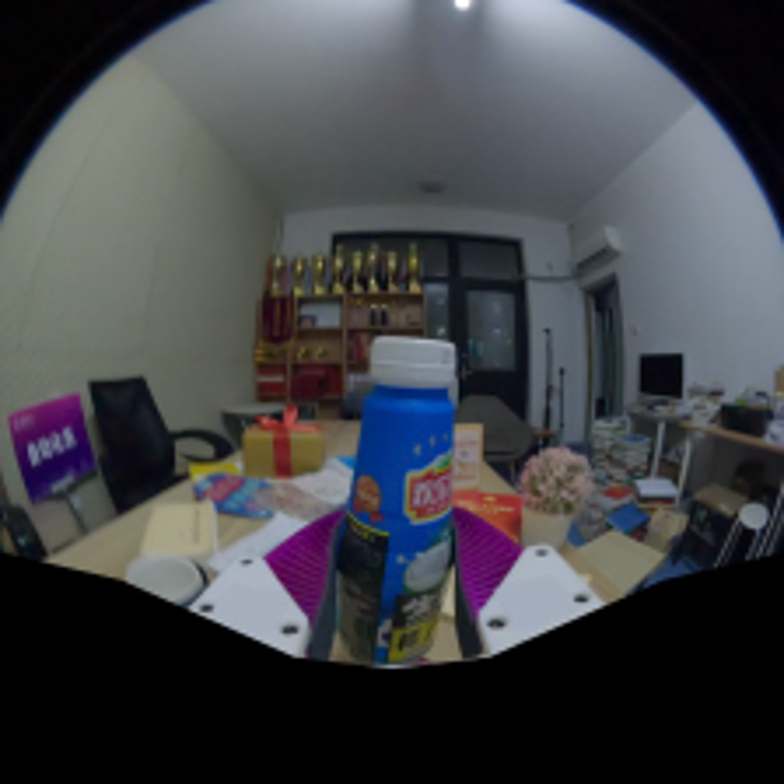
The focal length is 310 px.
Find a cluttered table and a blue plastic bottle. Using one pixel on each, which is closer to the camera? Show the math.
Cluttered table: at (194, 533), depth ≈ 37.0 cm
Blue plastic bottle: at (404, 491), depth ≈ 9.9 cm
Compare the depths: 9.9 < 37.0
Closer: blue plastic bottle
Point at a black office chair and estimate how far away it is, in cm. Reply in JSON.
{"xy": [148, 435], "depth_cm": 119.4}
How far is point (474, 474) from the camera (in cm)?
66.5
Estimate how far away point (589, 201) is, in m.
2.52
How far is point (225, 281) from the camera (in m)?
2.37
